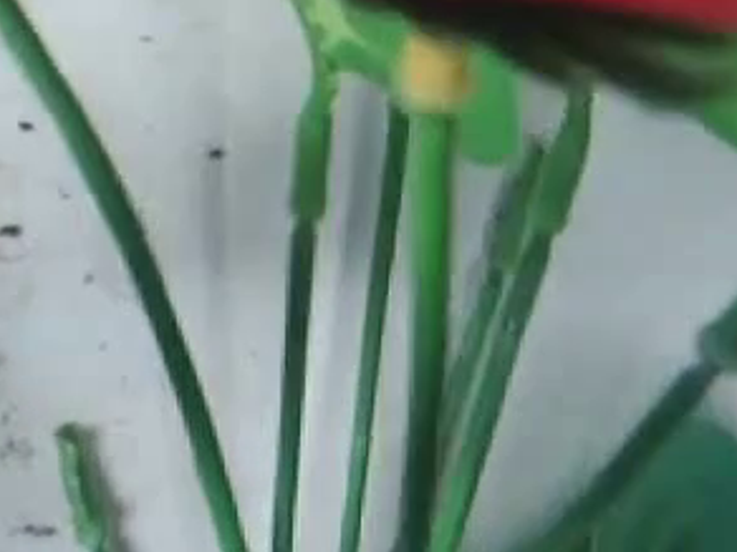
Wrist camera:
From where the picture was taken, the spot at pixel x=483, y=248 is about 0.18 meters away.
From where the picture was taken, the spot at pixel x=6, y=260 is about 0.16 meters away.
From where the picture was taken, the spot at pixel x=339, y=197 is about 0.17 meters away.
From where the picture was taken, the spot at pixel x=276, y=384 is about 0.18 meters away.
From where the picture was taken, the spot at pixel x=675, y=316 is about 0.19 meters away.
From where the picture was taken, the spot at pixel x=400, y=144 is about 0.17 meters away.
